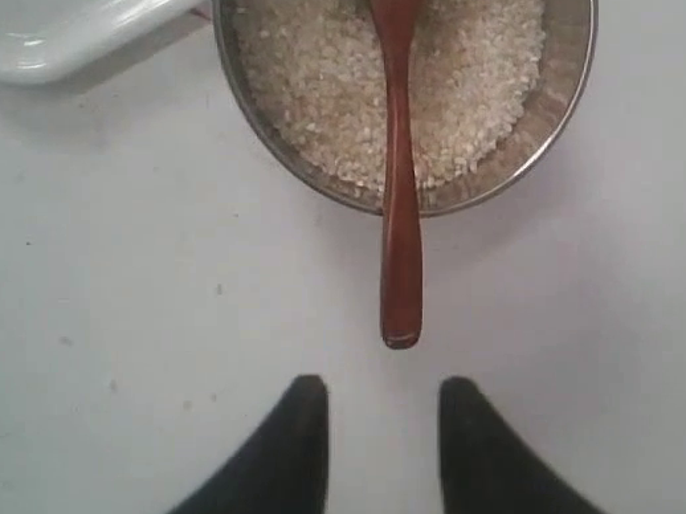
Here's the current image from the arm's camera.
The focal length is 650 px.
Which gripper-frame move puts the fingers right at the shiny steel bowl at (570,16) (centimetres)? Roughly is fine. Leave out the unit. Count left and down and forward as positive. [-8, -8, 18]
